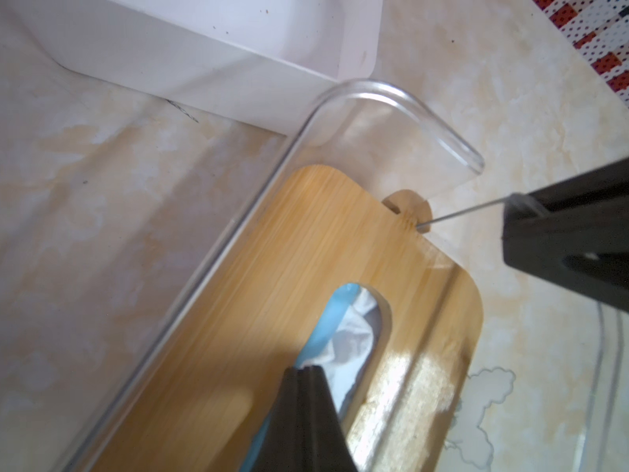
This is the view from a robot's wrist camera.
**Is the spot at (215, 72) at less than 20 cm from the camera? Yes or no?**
Yes.

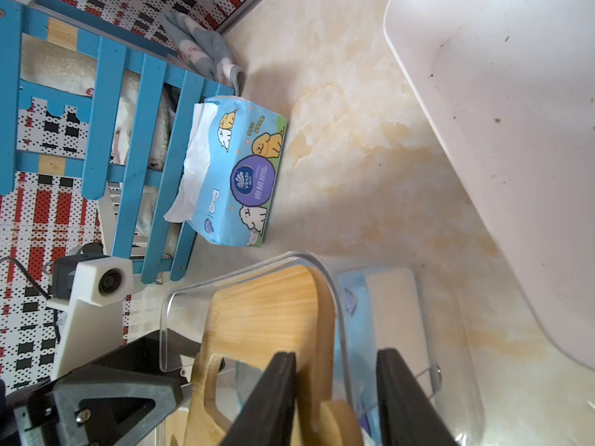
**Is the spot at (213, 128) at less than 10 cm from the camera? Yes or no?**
No.

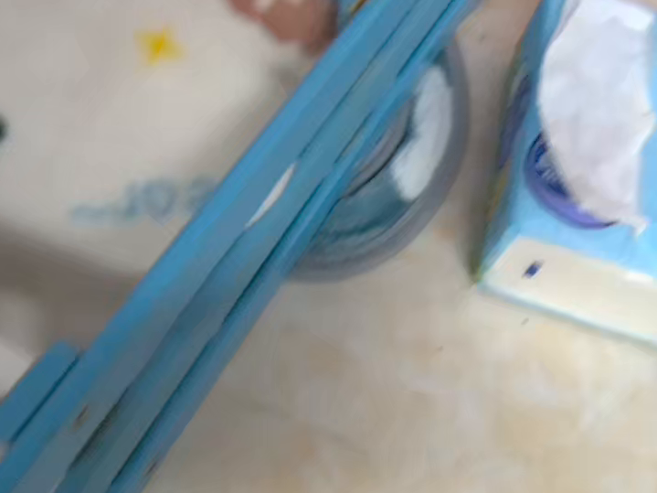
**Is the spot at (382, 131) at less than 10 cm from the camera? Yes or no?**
No.

